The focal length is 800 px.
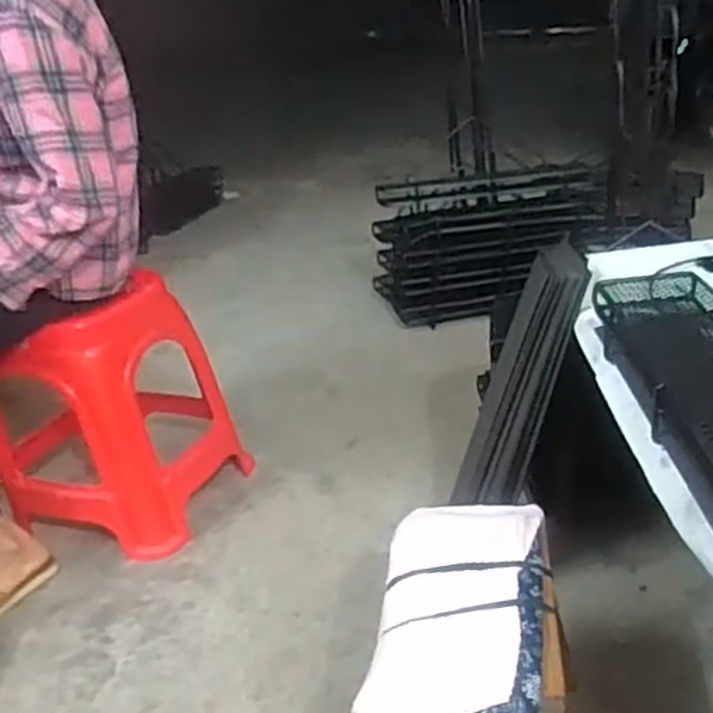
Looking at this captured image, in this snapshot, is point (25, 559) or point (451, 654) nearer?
point (451, 654)

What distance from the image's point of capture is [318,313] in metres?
2.54

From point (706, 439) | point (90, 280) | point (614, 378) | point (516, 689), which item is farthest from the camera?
point (90, 280)

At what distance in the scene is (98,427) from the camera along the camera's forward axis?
1529 mm

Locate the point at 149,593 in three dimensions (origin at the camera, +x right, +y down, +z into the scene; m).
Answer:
(-0.367, 0.442, 1.515)

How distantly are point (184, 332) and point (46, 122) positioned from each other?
0.49 meters

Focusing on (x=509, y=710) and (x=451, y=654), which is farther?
(x=451, y=654)

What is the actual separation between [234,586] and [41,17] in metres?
0.90

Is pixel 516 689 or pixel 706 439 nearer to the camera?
pixel 706 439

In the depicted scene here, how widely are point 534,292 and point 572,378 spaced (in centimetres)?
32.9

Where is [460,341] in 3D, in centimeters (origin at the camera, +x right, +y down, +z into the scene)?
(28.9, -2.9, 219.5)

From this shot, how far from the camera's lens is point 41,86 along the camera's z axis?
1296 mm

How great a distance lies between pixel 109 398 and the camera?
1.54 meters

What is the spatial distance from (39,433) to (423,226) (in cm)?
108.0

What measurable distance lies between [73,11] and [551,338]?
0.79m

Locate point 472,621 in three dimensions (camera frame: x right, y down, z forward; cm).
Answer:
(13.6, 31.3, 90.2)

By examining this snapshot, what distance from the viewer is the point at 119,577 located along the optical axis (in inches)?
61.37

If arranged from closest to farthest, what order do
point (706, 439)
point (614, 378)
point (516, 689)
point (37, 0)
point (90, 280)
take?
point (706, 439), point (516, 689), point (614, 378), point (37, 0), point (90, 280)

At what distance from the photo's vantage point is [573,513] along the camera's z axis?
1.51m

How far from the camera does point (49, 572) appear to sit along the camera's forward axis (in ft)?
5.20

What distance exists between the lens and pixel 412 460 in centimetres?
175.4

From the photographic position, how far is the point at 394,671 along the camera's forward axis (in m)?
0.87

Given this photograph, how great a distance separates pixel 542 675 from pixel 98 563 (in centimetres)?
104.1
